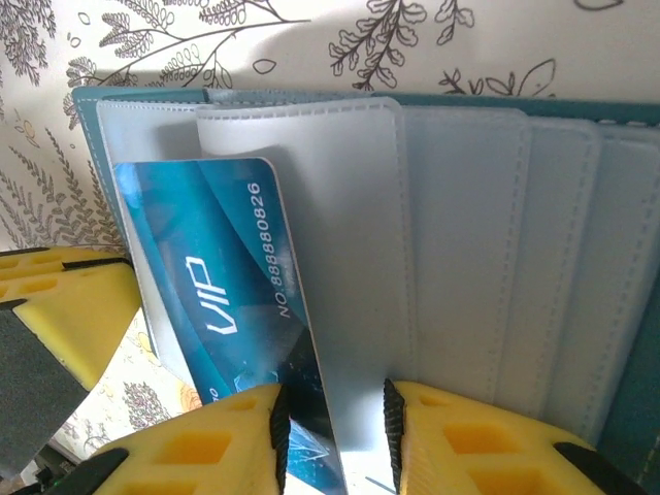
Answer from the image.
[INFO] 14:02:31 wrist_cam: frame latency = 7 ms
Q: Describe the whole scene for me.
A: A teal holder with overlapping clear plastic sleeves lies open on a white surface patterned with dark leafy sprigs. A blue card marked VIP sits at an angle on the left side of the sleeves. Yellow and black gripper fingers reach in from the bottom, and another yellow and black part is at the left edge.
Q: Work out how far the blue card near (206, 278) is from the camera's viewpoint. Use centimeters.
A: around 9.0 centimetres
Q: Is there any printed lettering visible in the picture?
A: Yes, there is.
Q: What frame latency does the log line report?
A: The log line reports a frame latency of 7 ms.
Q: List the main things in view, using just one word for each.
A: Card, sleeves, holder, gripper, cloth
